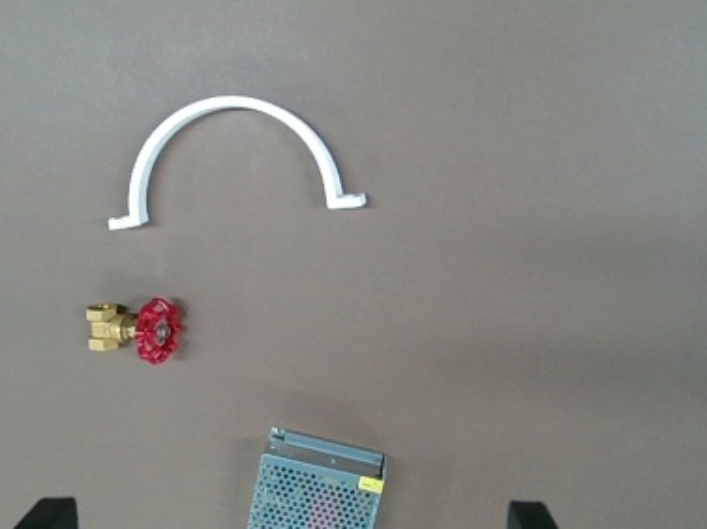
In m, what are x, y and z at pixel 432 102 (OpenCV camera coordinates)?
(0.059, -0.123, 0.554)

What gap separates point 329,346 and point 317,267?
0.214 ft

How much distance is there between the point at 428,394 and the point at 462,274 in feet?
0.34

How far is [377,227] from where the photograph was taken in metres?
0.57

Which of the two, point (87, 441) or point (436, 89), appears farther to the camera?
point (87, 441)

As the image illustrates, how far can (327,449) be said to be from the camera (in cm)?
59.6

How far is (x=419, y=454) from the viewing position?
23.65 inches

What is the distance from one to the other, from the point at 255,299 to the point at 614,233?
28.5 centimetres

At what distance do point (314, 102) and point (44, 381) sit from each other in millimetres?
328

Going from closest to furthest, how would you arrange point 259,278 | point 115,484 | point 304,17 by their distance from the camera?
point 304,17 < point 259,278 < point 115,484

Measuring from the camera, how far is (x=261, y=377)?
598 mm

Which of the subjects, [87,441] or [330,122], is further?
[87,441]

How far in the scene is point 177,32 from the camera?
55.6cm

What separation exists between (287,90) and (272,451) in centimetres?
28.3

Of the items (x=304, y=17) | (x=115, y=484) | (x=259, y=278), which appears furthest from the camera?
(x=115, y=484)

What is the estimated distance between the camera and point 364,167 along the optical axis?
565 mm

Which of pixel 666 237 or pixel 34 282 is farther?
pixel 34 282

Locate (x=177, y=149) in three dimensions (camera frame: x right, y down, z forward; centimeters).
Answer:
(-13.9, -9.1, 57.1)

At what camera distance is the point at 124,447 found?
2.023 feet

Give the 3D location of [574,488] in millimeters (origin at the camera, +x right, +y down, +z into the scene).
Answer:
(181, 184, 597)

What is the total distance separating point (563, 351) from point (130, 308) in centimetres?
35.3

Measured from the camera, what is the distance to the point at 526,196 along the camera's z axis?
22.09 inches

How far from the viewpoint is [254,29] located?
0.55 metres
